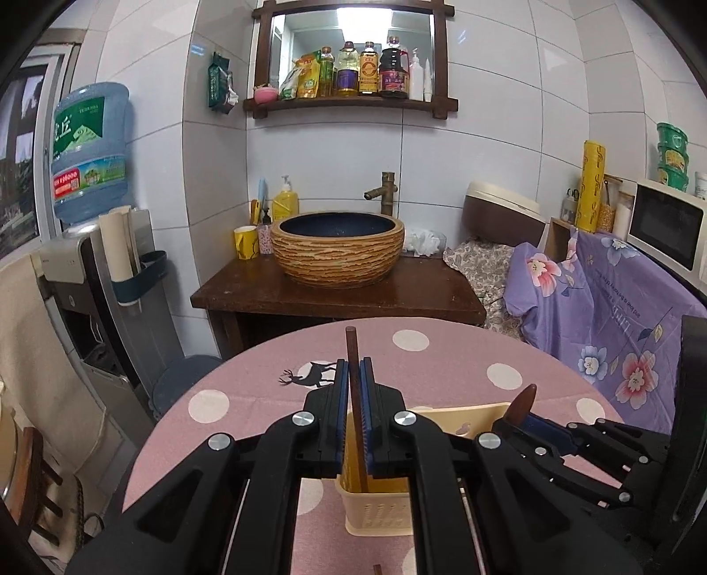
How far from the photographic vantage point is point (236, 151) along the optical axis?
811 mm

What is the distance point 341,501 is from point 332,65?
3.615ft

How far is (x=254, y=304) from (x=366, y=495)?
22.88 inches

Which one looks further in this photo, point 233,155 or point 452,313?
point 233,155

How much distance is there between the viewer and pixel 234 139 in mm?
780

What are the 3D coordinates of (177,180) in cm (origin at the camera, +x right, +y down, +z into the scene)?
(-47.4, -31.3, 56.4)

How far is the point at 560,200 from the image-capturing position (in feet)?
2.85

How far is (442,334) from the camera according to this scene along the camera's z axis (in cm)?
52.7

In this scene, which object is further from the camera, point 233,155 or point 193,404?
point 233,155

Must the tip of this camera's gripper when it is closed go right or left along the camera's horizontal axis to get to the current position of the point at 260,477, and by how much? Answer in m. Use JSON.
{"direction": "left", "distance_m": 0.023}

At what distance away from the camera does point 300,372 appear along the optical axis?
16.89 inches

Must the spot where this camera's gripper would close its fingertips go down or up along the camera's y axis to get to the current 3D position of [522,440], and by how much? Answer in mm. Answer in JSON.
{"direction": "down", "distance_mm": 52}

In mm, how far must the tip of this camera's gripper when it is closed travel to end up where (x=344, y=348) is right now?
362

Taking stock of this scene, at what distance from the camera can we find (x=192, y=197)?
61.9cm

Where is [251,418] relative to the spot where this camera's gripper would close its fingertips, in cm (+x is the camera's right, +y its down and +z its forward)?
(-14.6, 13.8, 20.9)

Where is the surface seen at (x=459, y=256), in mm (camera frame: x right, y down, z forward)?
(355, -137, 855)

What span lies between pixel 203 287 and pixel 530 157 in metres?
1.27

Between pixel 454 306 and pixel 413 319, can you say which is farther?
pixel 454 306

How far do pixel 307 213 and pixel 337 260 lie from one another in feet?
1.12

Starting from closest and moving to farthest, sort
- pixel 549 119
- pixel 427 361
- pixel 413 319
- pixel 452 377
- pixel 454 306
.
pixel 452 377 → pixel 427 361 → pixel 413 319 → pixel 454 306 → pixel 549 119

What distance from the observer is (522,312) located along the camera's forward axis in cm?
54.7

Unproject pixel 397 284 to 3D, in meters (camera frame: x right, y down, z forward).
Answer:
(0.119, -0.035, 0.733)

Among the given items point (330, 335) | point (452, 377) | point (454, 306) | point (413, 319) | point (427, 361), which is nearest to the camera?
point (452, 377)

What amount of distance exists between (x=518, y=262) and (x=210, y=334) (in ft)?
3.09

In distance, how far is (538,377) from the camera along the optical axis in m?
0.40

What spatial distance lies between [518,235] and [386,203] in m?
0.45

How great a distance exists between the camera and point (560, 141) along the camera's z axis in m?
0.74
